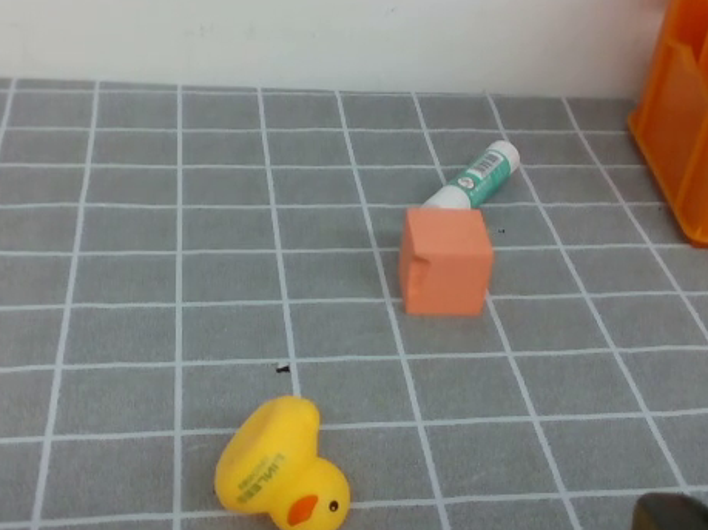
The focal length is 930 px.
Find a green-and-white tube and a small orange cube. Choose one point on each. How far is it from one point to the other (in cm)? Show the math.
Green-and-white tube: pixel (492, 167), depth: about 51.8 cm
Small orange cube: pixel (448, 254), depth: about 42.0 cm
Offset in the image plane: about 6.7 cm
Depth offset = 51.8 - 42.0 = 9.8 cm
Distance = sqrt(offset in the image plane^2 + depth offset^2) = sqrt(6.7^2 + 9.8^2) = 11.9 cm
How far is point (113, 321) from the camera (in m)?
0.421
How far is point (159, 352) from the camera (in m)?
0.408
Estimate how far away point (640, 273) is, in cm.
48.1
